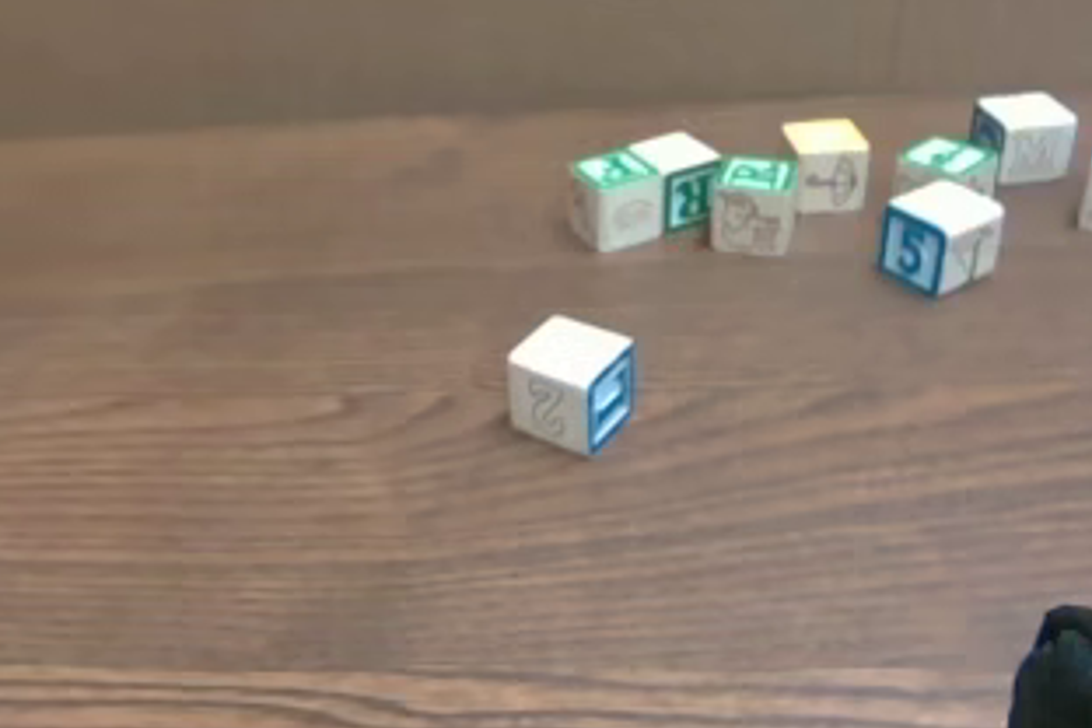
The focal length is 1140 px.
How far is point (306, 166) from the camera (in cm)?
58.2
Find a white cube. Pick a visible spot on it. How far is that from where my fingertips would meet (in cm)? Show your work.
Where the fingertips would meet: at (398, 671), depth ≈ 9.5 cm
White cube: at (572, 369), depth ≈ 35.8 cm
Ahead = object depth - fingertip depth = 35.8 - 9.5 = 26.3 cm
Right of the fingertips ≈ 5.2 cm
Down from the fingertips ≈ -0.2 cm
Distance = sqrt(ahead^2 + right^2 + down^2) = sqrt(26.3^2 + 5.2^2 + (-0.2)^2) = 26.8 cm
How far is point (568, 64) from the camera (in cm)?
61.2
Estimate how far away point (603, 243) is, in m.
0.474
